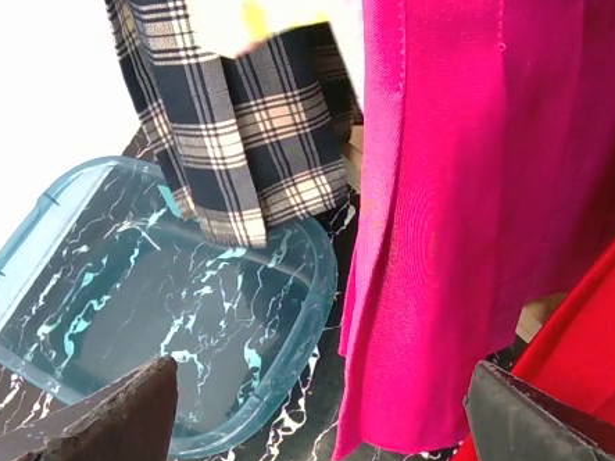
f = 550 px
(1) Suppose a robot must pull the bright magenta garment at [540, 96], not push it, so it lines up with the image centre. Which side of the bright magenta garment at [540, 96] should the gripper hold, right or left?
A) left
B) right
Solution: A
(2) Stitching this image onto the left end of a panorama, would the bright magenta garment at [540, 96] sit nearer the stitch line than the far edge?
A) no
B) yes
Solution: B
(3) If the camera were rotated 180 degrees about its viewing axis, would the plaid skirt at [247, 132] appear to the left of the gripper?
A) yes
B) no
Solution: B
